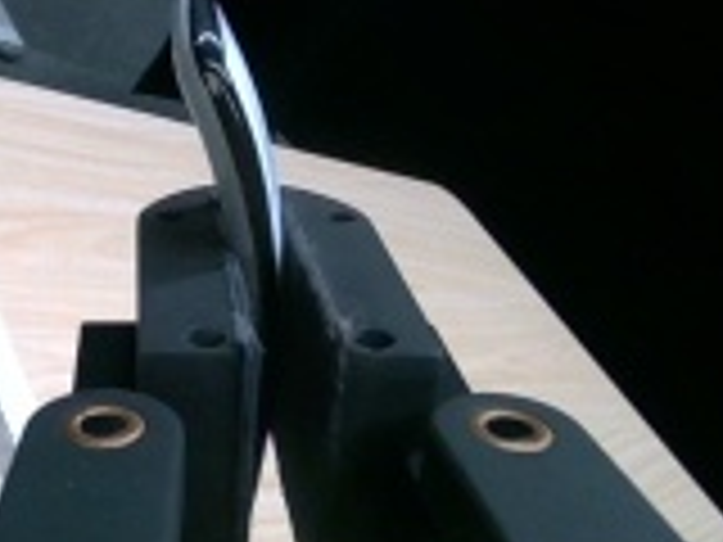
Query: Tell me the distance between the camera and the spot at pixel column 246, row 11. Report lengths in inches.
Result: around 68.8 in
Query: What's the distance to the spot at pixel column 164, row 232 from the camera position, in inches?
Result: around 3.8 in
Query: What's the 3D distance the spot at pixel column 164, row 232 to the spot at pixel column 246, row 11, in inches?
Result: around 68.0 in
